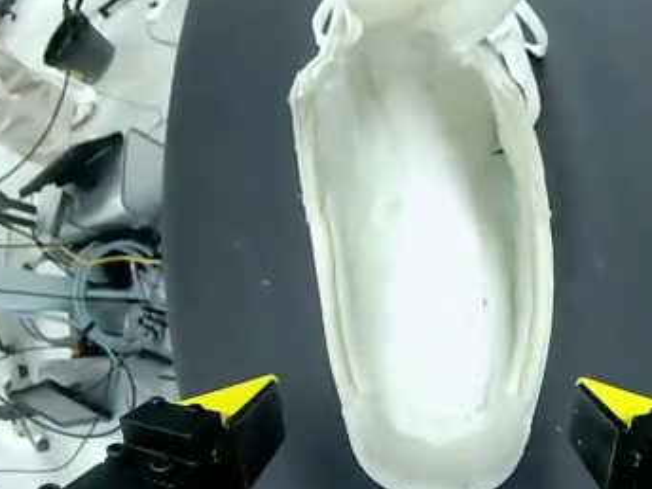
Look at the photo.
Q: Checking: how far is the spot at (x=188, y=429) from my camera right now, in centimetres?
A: The camera is 7.8 cm from the spot at (x=188, y=429).
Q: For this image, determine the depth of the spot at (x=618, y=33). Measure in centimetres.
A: 18.0 cm.
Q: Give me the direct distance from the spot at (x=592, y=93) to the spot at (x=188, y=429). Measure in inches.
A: Best guess: 9.6 in.
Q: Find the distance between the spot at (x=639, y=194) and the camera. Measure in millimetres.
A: It's 166 mm away.
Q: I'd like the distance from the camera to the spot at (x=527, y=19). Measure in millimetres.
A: Looks like 197 mm.
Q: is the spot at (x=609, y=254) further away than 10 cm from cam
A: Yes
